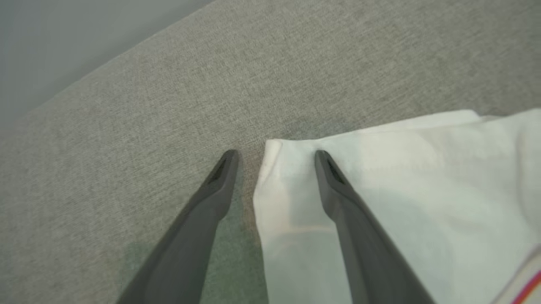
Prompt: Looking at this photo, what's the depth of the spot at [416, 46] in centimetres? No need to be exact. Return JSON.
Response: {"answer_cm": 10}

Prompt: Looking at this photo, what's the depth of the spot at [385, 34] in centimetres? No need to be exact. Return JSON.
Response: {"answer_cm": 10}

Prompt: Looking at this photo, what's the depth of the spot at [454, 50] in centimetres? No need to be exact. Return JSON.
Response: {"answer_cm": 10}

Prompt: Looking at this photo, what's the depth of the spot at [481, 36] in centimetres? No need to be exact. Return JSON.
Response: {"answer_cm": 10}

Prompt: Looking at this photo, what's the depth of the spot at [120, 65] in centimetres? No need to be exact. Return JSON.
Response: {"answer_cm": 12}

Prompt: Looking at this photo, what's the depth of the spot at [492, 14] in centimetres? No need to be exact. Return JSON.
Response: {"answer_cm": 10}

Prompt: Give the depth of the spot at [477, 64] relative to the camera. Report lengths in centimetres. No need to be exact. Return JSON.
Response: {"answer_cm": 9}

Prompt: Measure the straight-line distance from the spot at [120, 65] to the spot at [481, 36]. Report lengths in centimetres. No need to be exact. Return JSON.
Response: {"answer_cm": 20}

